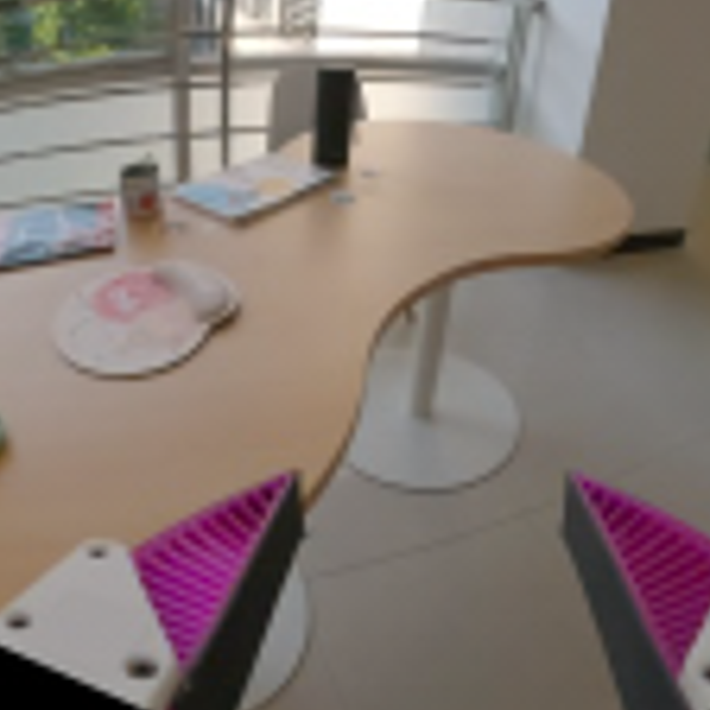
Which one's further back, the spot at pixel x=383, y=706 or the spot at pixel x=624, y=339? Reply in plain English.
Of the two, the spot at pixel x=383, y=706 and the spot at pixel x=624, y=339, the farther is the spot at pixel x=624, y=339.
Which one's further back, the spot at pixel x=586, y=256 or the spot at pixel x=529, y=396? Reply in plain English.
Of the two, the spot at pixel x=586, y=256 and the spot at pixel x=529, y=396, the farther is the spot at pixel x=529, y=396.
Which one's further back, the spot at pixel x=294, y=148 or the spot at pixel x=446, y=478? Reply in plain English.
Of the two, the spot at pixel x=294, y=148 and the spot at pixel x=446, y=478, the farther is the spot at pixel x=446, y=478.
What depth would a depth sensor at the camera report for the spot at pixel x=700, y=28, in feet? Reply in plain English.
The estimated depth of the spot at pixel x=700, y=28 from the camera is 6.1 ft.
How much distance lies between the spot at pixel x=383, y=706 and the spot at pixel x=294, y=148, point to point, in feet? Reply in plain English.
The real-world distance between the spot at pixel x=383, y=706 and the spot at pixel x=294, y=148 is approximately 4.0 ft.
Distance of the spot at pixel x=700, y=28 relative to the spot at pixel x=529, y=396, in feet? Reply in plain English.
Going straight from the spot at pixel x=529, y=396 to the spot at pixel x=700, y=28 covers 6.3 ft.
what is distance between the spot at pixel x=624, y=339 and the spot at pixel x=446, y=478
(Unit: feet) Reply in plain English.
The spot at pixel x=624, y=339 and the spot at pixel x=446, y=478 sit about 3.4 ft from each other.
